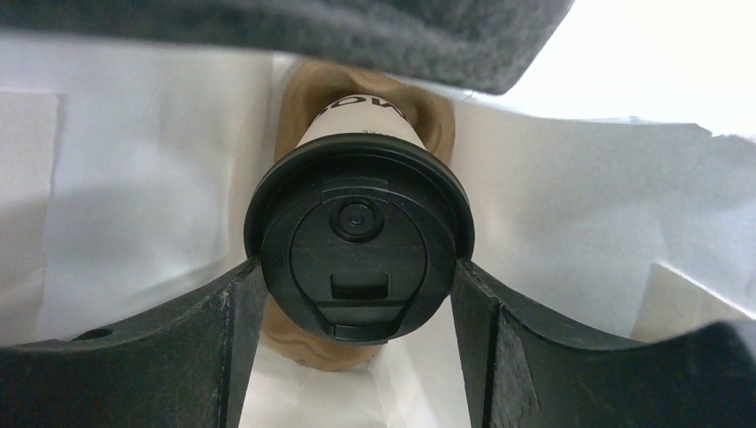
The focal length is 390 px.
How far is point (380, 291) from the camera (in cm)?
14.6
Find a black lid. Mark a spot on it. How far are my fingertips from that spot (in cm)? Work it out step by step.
Where the fingertips would meet: pixel (358, 263), depth ~ 14.9 cm
Black lid: pixel (357, 226), depth ~ 12.9 cm
Ahead = object depth - fingertip depth = 12.9 - 14.9 = -2.0 cm
Right of the fingertips ~ 0.1 cm
Down from the fingertips ~ -1.5 cm
Total distance = sqrt(ahead**2 + right**2 + down**2) = sqrt((-2.0)**2 + 0.1**2 + (-1.5)**2) = 2.5 cm
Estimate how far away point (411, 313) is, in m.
0.15
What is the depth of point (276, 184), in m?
0.13
